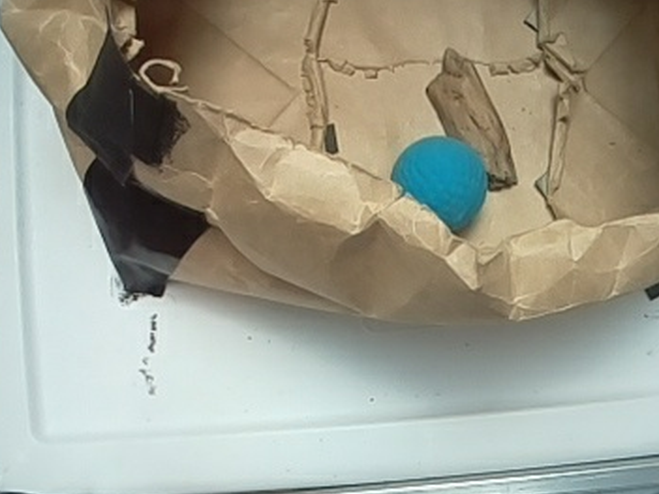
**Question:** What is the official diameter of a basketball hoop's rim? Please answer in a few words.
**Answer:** 18 inches (about 46 centimetres)

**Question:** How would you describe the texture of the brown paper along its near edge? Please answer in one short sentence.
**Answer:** The paper is crumpled, with many irregular creases and folds.

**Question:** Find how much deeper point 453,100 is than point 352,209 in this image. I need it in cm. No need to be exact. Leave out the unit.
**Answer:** 12

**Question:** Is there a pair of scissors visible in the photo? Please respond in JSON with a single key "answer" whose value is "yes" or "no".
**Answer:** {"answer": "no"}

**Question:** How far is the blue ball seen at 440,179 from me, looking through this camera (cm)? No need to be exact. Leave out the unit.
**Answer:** 26

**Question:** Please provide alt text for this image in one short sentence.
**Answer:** A blue ball and a piece of wood rest inside a crumpled brown paper enclosure on a white surface.

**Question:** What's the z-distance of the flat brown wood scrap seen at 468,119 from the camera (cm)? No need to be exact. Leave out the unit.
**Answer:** 30

